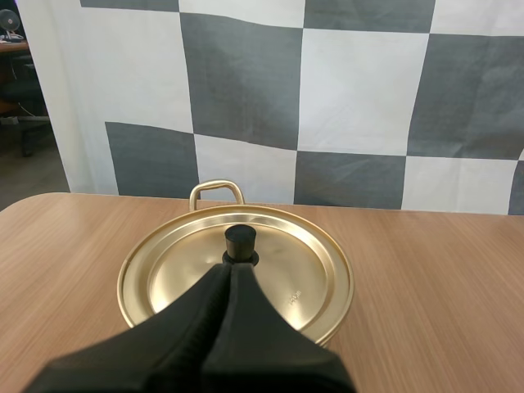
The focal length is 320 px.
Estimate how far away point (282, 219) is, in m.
0.30
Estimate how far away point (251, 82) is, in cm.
43.0
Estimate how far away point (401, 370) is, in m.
0.24
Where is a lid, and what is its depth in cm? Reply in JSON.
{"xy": [295, 282], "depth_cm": 23.7}
